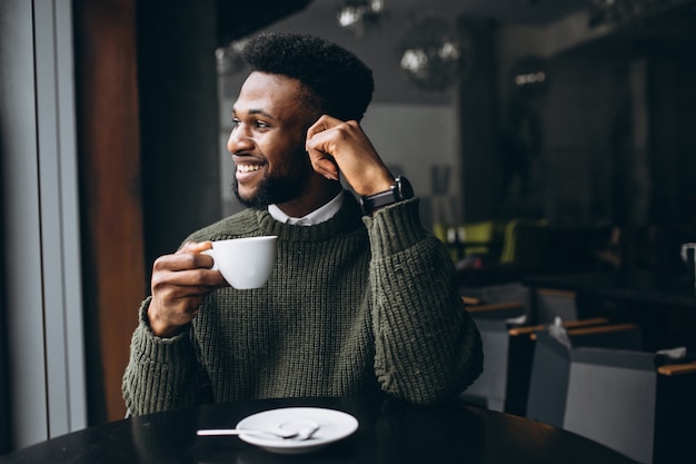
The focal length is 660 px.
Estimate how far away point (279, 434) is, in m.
0.779
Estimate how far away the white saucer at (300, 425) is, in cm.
81.6
